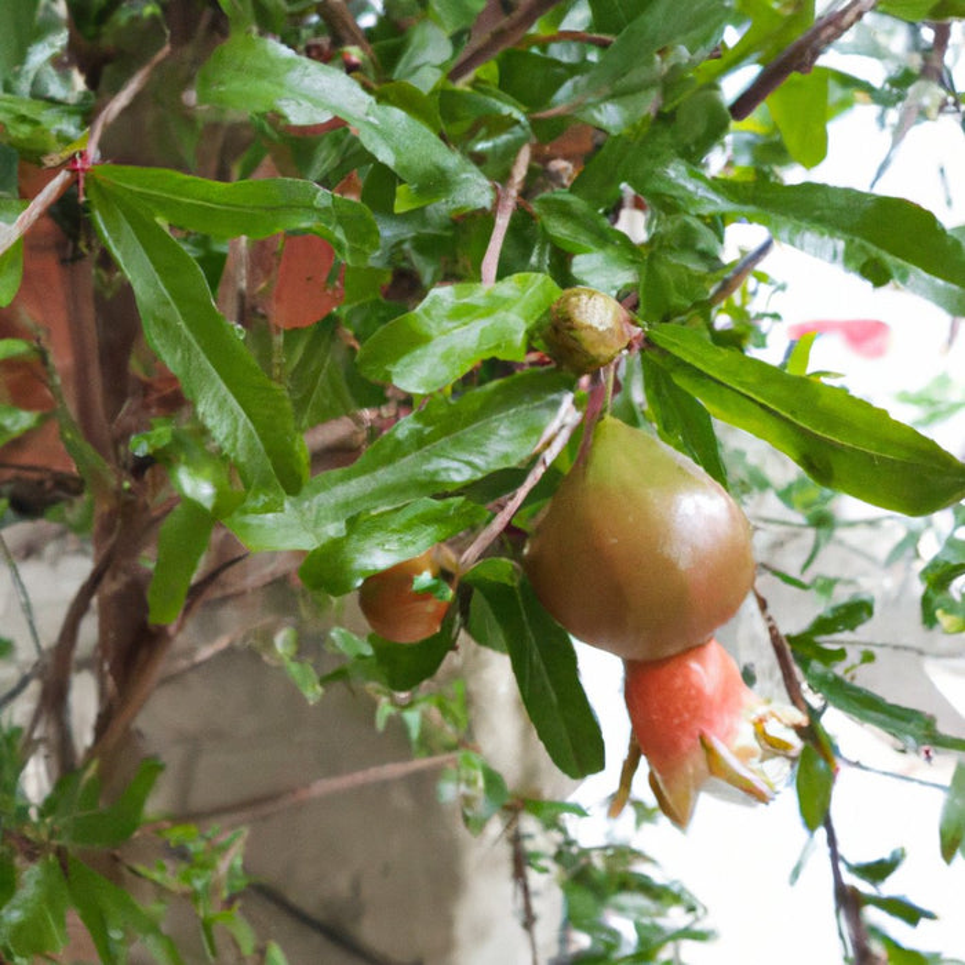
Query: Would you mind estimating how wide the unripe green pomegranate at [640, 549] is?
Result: 3.5cm
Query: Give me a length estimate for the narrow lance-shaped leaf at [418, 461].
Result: 5.7cm
